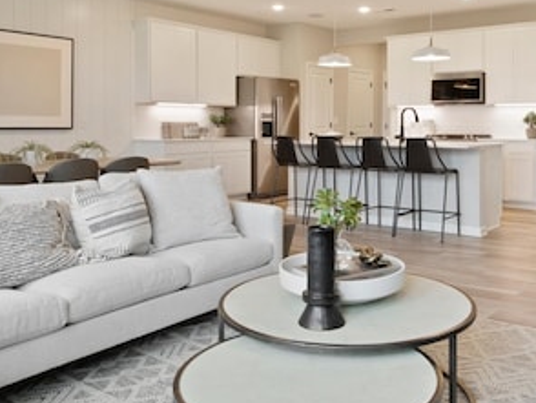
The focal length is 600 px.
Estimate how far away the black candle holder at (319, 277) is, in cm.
201.4
